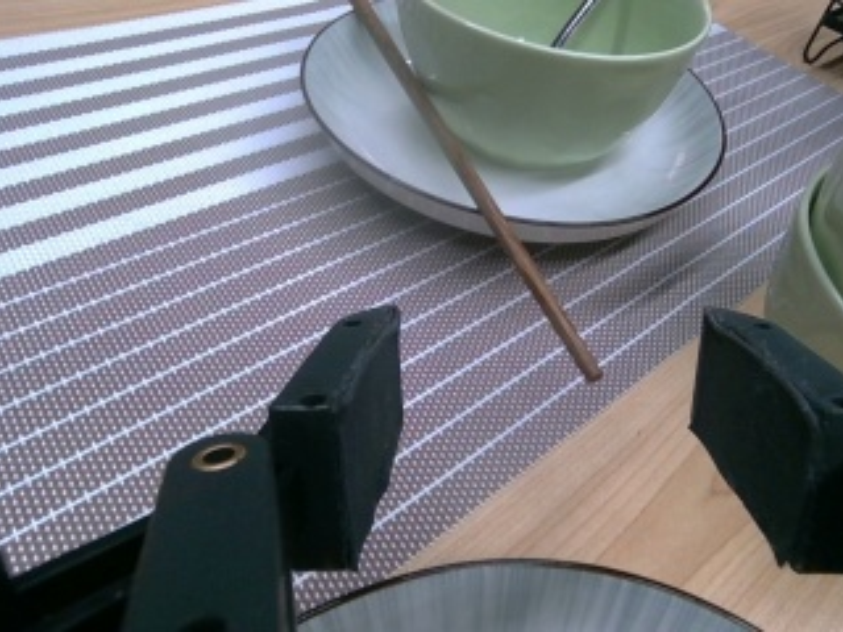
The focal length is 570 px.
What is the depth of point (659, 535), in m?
0.162
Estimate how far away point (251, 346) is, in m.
0.181
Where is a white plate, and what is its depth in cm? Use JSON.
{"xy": [591, 204], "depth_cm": 23.8}
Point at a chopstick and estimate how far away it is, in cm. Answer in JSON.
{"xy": [515, 248], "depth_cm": 17.2}
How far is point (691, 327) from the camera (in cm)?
21.3
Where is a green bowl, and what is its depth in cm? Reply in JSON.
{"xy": [541, 104], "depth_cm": 19.6}
